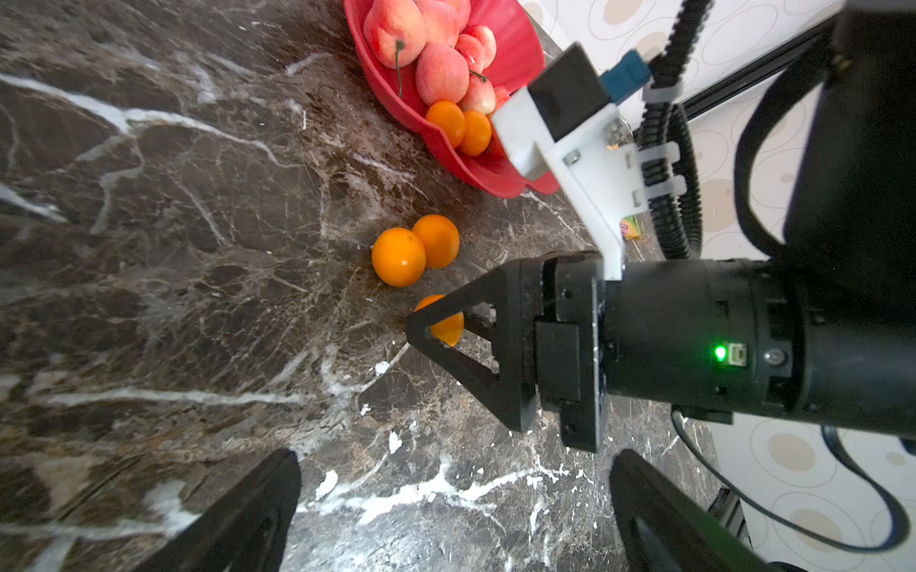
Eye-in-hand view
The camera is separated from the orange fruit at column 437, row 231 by 20.6 centimetres.
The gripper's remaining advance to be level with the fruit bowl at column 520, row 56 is 33.7 centimetres.
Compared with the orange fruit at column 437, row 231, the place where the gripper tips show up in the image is lower.
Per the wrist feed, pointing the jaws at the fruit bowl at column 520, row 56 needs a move up.
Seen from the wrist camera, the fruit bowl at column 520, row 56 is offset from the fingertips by 7.0 centimetres to the right.
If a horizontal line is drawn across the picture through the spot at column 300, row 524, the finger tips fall above it.
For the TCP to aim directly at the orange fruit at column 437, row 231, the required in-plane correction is 1.0 centimetres to the left and 2.4 centimetres up.
